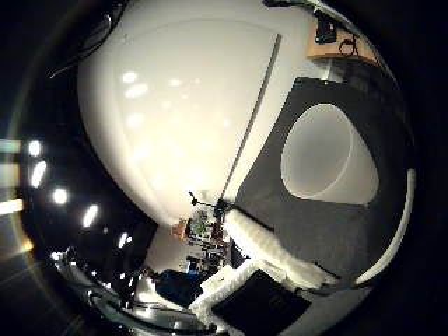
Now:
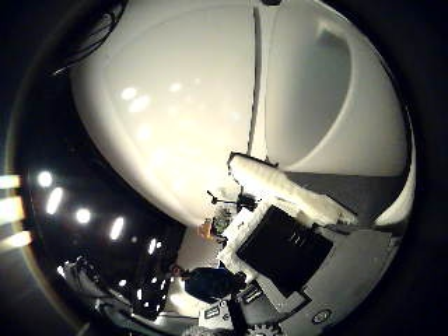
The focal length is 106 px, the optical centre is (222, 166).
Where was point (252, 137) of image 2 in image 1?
[242, 148]
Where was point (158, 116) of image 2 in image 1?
[157, 110]
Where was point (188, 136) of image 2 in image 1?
[181, 135]
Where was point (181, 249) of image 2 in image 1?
[150, 248]
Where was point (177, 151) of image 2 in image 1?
[166, 147]
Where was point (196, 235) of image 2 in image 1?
[168, 235]
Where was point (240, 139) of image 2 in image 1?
[227, 147]
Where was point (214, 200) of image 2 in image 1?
[194, 202]
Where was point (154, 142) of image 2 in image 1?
[145, 133]
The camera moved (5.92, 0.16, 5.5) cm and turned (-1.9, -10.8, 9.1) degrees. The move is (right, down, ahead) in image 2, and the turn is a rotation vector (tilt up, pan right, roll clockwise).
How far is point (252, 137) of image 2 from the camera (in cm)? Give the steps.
In image 1: (242, 148)
Lens distortion: small
Without the rotation = (242, 148) rotated by (1.9, 10.8, -9.1) degrees = (260, 139)
Parallax in x = 260 - 252 = 8 px, too small to triangulate
Depth by eye: about 68.2 cm
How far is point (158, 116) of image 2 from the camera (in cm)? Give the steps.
In image 1: (157, 110)
Lens distortion: too large to triangulate
Depth by eye: about 70.1 cm
